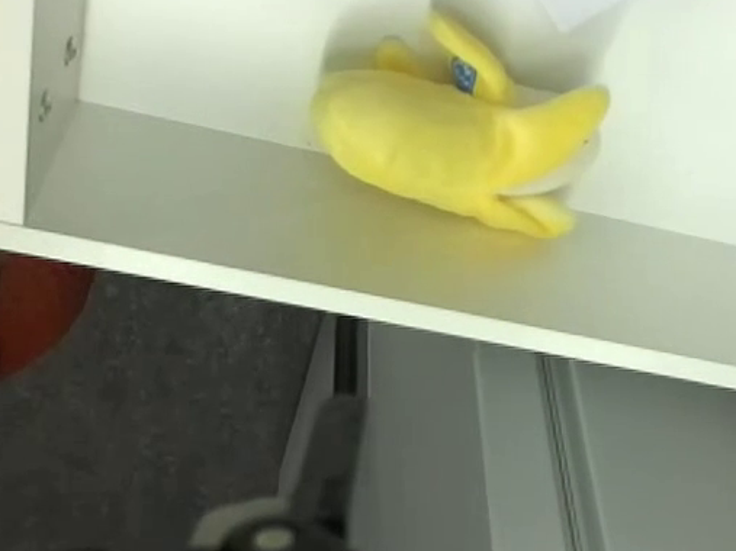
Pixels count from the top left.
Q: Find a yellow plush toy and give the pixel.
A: (414, 134)
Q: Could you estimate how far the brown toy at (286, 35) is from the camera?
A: I can't tell, because I don't see any brown toy.
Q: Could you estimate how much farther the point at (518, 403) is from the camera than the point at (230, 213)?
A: About 13 centimeters
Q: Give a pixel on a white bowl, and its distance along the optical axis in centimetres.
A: No white bowl in view, so I can't say.
